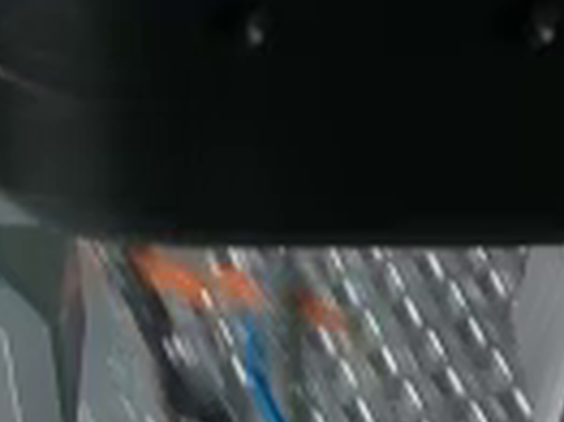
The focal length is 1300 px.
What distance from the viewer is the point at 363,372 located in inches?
15.15

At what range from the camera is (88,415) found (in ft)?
1.248

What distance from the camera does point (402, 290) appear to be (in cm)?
40.5

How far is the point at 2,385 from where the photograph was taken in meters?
0.392

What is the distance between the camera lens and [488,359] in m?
0.387
